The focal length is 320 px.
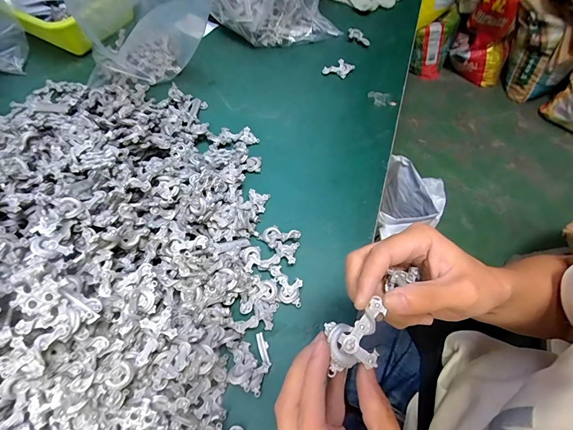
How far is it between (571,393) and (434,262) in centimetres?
11.3

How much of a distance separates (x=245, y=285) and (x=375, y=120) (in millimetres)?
325

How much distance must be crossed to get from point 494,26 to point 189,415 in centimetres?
190.4

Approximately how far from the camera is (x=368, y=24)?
60.1 cm

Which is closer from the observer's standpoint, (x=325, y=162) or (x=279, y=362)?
(x=279, y=362)

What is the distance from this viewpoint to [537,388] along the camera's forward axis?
8.70 inches

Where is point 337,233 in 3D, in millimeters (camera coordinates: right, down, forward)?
(64, 23, 397)

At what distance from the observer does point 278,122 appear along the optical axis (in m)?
0.498

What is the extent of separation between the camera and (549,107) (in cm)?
153.5

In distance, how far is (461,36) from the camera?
1602mm

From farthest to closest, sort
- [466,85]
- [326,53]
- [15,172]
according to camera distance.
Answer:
[466,85] → [326,53] → [15,172]

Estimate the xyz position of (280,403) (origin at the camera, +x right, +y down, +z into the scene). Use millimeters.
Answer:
(-3, 103, 173)

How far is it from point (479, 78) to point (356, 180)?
5.806ft

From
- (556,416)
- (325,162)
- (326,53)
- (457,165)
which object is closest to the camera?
(556,416)

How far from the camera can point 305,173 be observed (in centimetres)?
44.5

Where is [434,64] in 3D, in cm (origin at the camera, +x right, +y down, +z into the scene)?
(80.4, -81.5, 172.5)

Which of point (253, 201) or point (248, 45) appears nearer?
point (253, 201)

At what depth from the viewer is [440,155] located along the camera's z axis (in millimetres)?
1386

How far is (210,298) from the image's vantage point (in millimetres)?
321

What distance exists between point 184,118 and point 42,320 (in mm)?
322

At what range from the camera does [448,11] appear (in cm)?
162.3

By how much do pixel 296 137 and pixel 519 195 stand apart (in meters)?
1.297
